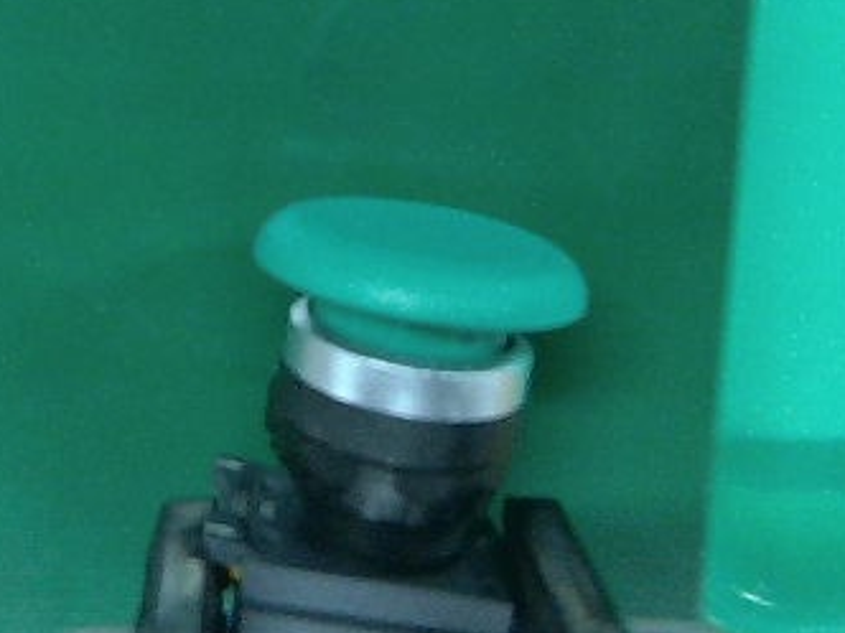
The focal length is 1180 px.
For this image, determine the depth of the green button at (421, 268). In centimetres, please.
14.1 cm.
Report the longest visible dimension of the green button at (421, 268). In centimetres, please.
4.1 cm.
